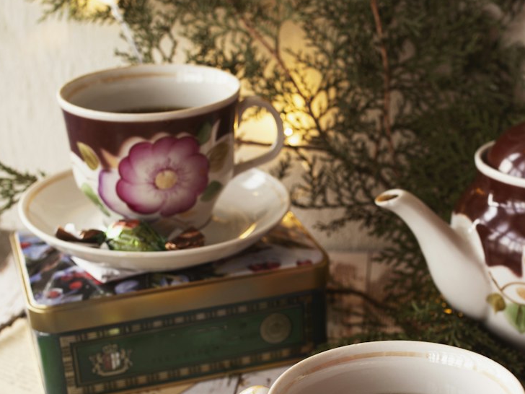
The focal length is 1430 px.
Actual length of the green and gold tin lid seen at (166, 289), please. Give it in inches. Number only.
5.9
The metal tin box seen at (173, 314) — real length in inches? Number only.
5.8
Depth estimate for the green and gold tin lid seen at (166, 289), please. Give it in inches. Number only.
27.6
